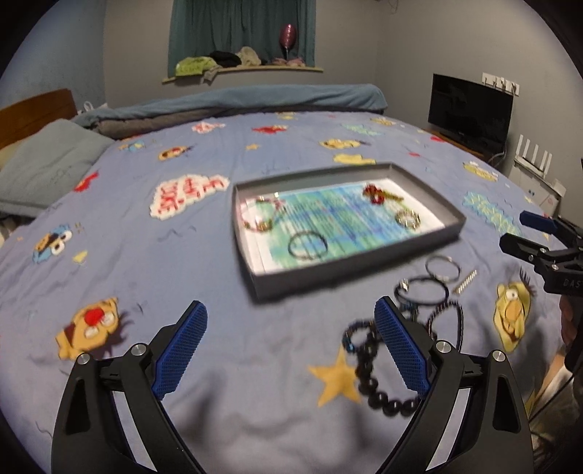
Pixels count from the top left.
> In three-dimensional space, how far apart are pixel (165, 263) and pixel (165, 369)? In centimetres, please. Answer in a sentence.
The segment joining pixel (165, 263) and pixel (165, 369) has a length of 20.7 cm.
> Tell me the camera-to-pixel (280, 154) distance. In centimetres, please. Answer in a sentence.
Pixel (280, 154) appears at a camera distance of 51.0 cm.
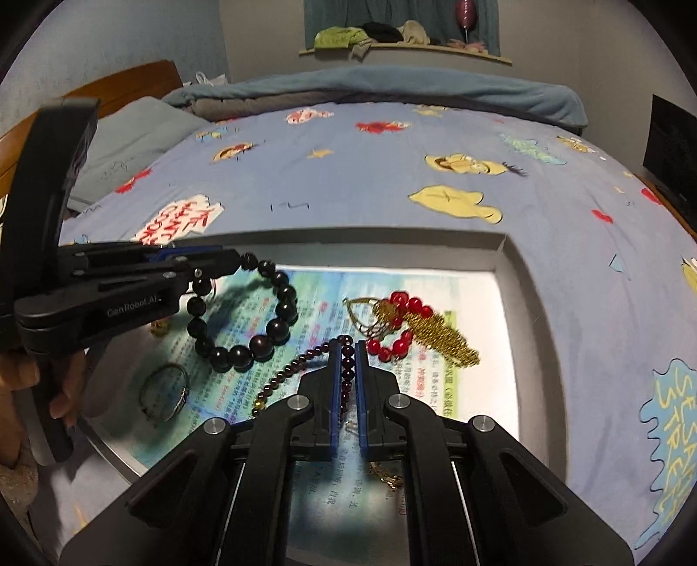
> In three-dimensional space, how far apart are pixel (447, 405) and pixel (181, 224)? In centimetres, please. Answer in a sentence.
The segment joining pixel (447, 405) and pixel (181, 224) has a length of 35.5 cm.
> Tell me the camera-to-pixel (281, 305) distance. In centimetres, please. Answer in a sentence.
Pixel (281, 305) appears at a camera distance of 17.1 cm.
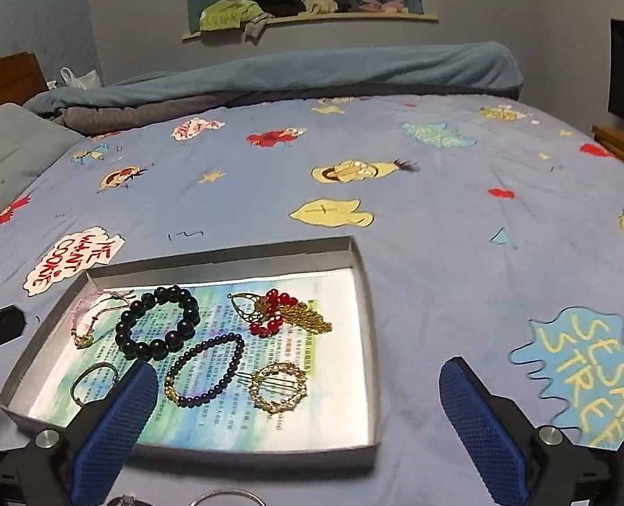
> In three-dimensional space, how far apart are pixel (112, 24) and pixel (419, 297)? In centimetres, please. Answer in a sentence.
The segment joining pixel (112, 24) and pixel (419, 297) has a length of 257.8 cm.
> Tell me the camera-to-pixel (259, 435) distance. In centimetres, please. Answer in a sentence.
Pixel (259, 435) appears at a camera distance of 19.6 cm.
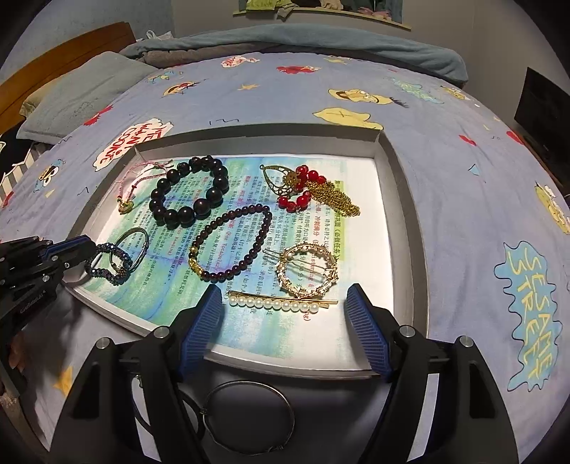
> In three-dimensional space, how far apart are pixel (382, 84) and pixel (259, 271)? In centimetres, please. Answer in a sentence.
The segment joining pixel (382, 84) and pixel (259, 271) has a length of 55.5 cm.
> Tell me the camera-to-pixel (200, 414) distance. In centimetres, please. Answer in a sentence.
Pixel (200, 414) appears at a camera distance of 8.4 cm.
